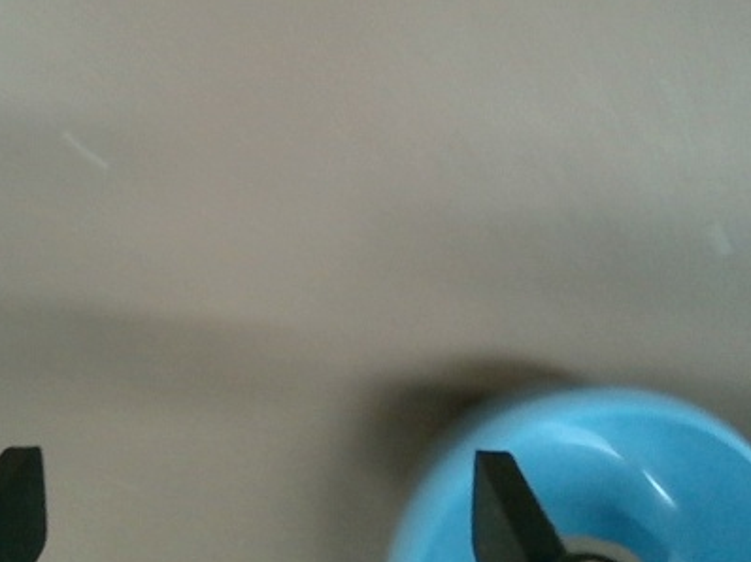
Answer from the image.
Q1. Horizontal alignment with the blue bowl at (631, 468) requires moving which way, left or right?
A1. Right.

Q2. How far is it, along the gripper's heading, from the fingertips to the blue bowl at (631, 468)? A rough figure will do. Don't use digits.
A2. Ten centimetres.

